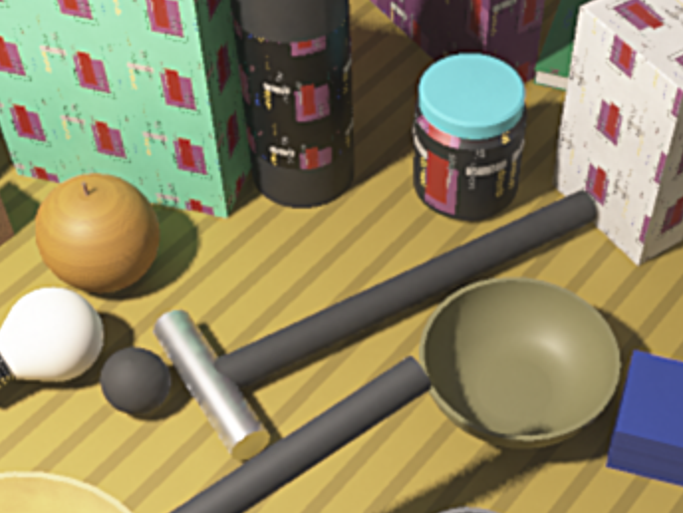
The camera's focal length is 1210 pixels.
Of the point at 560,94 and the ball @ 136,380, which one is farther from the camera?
the point at 560,94
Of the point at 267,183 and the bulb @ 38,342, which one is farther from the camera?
the point at 267,183
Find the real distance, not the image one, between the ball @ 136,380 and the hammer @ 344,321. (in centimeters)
about 14 cm
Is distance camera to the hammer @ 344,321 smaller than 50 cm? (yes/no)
no
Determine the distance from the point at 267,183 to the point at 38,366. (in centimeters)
about 22 cm
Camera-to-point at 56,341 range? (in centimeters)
about 76 cm
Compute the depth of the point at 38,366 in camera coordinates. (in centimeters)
about 77 cm
